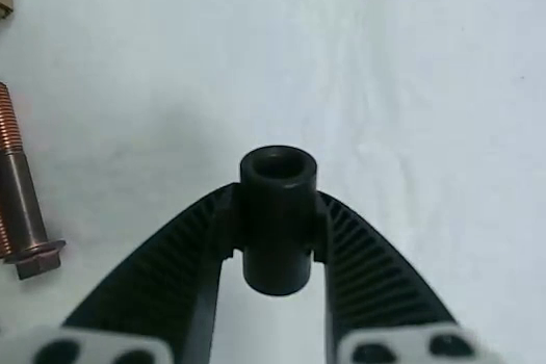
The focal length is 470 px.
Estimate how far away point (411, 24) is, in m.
0.182
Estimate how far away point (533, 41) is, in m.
0.181
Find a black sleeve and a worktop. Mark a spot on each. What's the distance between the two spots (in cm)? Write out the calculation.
Black sleeve: at (279, 239), depth ≈ 12.5 cm
Worktop: at (418, 42), depth ≈ 18.2 cm
Gap in the image plane ≈ 8.3 cm
Depth gap = 18.2 − 12.5 = 5.7 cm
Total distance = √(gap in the image plane² + depth gap²) = √(8.3² + 5.7²) = 10.1 cm
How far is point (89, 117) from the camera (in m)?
0.182
